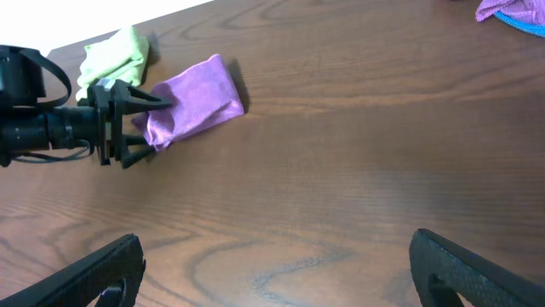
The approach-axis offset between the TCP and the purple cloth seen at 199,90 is 35.6cm.
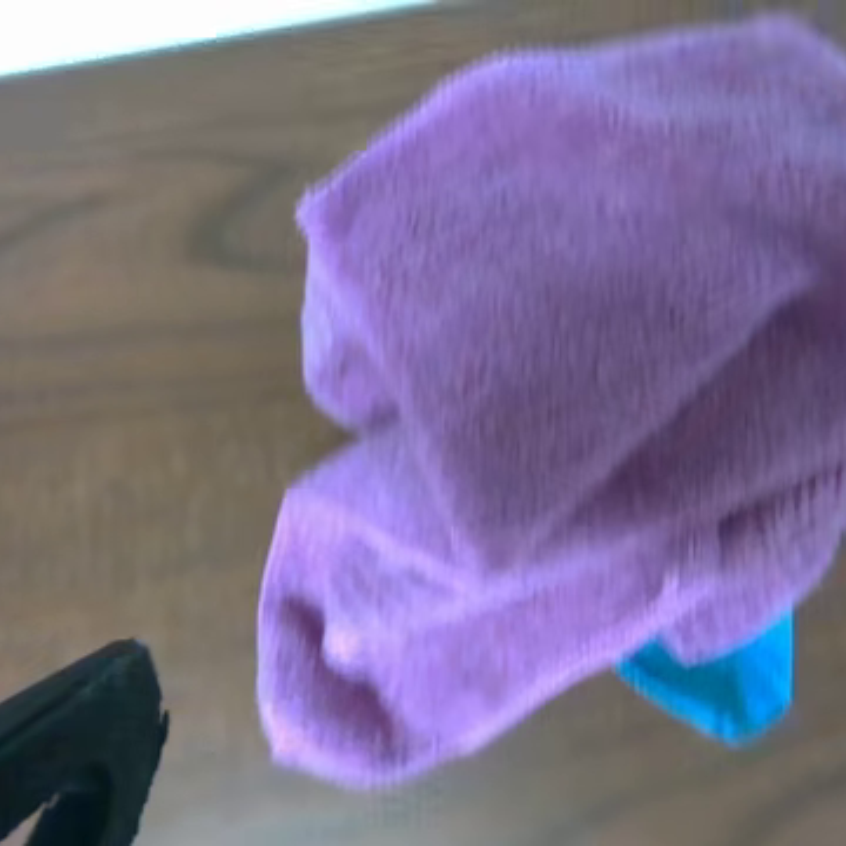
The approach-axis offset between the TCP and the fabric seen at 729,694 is 9.5cm.
